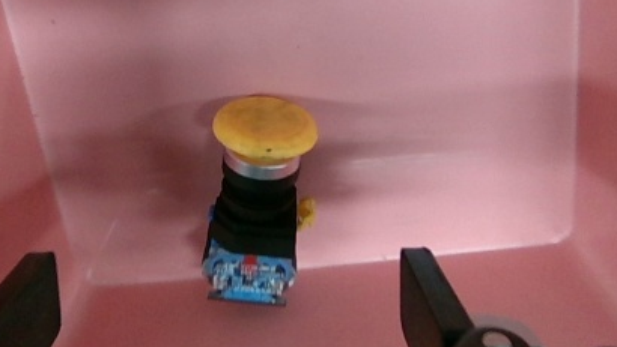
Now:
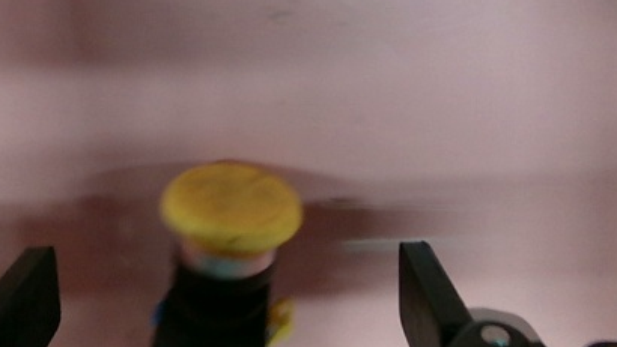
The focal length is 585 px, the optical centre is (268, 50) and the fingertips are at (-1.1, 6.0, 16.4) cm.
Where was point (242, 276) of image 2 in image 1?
[276, 178]
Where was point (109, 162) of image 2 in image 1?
[166, 99]
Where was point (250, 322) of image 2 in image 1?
[284, 213]
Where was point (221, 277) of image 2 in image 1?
[260, 179]
